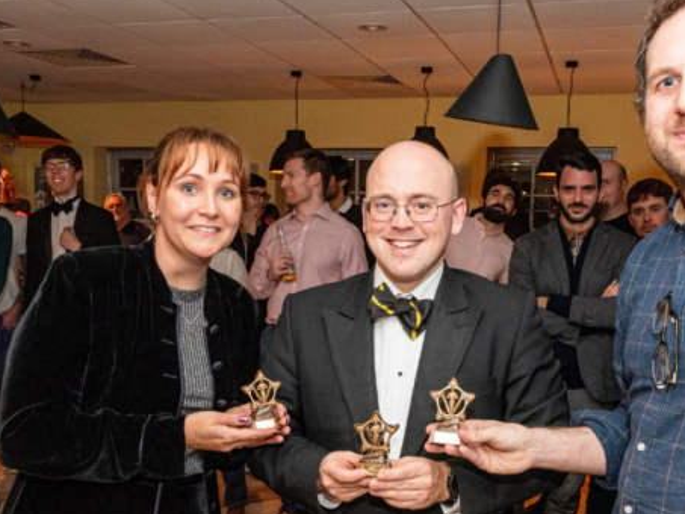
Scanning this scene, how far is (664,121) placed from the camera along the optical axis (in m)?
1.23

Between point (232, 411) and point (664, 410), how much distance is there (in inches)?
34.6

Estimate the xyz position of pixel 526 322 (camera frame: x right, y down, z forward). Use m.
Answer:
(0.43, 0.15, 1.58)

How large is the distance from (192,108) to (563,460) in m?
9.18

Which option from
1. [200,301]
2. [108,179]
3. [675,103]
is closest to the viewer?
[675,103]

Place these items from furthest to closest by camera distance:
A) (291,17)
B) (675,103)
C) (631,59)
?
1. (631,59)
2. (291,17)
3. (675,103)

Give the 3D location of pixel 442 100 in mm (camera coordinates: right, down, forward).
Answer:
(1275, -1986, 8792)

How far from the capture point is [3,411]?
5.18 feet

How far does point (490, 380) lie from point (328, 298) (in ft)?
1.39

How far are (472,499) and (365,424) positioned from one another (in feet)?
0.92

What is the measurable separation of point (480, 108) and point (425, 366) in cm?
290

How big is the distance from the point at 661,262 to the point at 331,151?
8.21 metres

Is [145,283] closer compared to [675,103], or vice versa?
[675,103]

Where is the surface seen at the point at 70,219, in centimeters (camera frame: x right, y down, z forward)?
(-164, -22, 428)

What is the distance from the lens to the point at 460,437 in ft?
4.37

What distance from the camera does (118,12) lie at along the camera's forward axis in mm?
5227

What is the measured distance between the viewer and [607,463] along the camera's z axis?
1.42 m

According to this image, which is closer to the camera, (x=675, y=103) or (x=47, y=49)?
(x=675, y=103)

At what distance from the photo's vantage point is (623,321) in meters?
1.49

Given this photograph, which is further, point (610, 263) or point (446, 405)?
point (610, 263)

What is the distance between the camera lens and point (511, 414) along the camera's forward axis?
5.07ft

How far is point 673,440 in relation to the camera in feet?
3.97

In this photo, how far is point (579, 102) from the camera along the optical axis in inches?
326
